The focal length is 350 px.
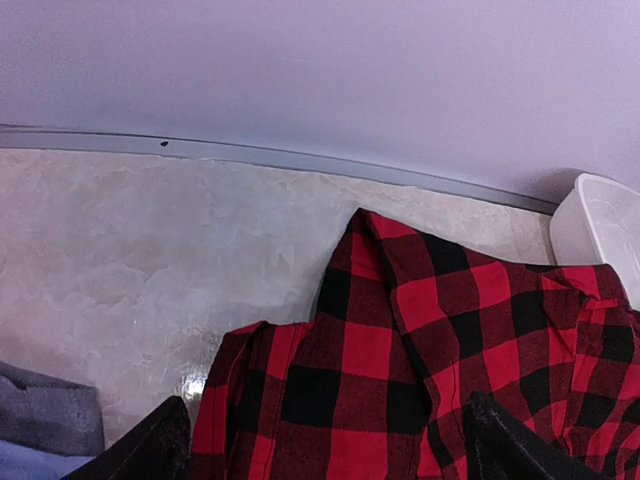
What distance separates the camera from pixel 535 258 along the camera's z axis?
36.4 cm

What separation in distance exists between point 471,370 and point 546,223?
0.261m

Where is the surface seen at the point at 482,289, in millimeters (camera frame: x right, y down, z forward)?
(141, 43, 286)

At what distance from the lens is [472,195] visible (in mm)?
377

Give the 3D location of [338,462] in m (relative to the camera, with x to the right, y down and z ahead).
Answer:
(0.011, 0.137, 0.189)

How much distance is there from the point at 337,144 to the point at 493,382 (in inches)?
10.24

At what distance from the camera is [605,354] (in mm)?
260

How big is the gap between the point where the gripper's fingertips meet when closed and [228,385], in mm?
110

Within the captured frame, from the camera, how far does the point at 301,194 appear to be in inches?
11.67

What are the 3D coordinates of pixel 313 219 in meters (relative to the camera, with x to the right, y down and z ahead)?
(-0.006, -0.017, 0.289)

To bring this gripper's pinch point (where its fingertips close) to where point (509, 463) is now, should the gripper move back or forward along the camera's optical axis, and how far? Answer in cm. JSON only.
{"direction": "back", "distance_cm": 3.0}

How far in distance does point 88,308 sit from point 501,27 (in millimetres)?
361

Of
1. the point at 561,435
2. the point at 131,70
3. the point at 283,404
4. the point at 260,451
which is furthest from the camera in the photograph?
the point at 561,435

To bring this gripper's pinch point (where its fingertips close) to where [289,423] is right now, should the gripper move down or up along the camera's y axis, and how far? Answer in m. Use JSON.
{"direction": "down", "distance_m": 0.059}

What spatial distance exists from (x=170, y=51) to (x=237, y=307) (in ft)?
0.632

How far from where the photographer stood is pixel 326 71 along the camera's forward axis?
25.1cm

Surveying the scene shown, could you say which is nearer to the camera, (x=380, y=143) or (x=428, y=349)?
(x=428, y=349)

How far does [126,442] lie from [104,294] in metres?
0.177

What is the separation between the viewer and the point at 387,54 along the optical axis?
238mm

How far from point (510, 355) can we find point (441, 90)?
24.1cm

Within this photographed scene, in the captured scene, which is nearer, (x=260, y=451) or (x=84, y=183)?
(x=260, y=451)

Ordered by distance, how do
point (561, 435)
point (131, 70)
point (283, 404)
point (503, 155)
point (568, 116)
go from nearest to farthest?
point (283, 404)
point (131, 70)
point (561, 435)
point (568, 116)
point (503, 155)

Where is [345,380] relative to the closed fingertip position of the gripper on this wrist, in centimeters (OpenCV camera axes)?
(1.5, 4.2, 12.7)

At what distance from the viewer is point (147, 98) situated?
25.2 centimetres

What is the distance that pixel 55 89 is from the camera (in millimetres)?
220

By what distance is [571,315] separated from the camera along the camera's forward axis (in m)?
0.272

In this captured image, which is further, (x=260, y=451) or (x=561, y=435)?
(x=561, y=435)
